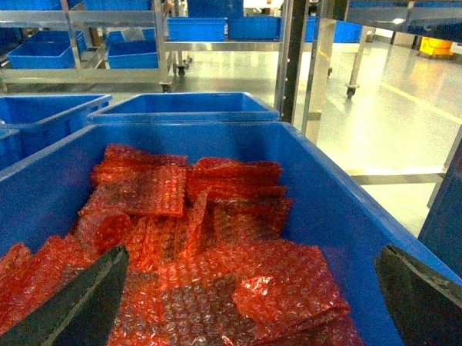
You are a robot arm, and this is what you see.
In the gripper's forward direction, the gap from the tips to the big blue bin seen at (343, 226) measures 0.14 metres.
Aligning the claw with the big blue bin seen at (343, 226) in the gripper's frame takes 0.10 metres right and 0.10 metres down.
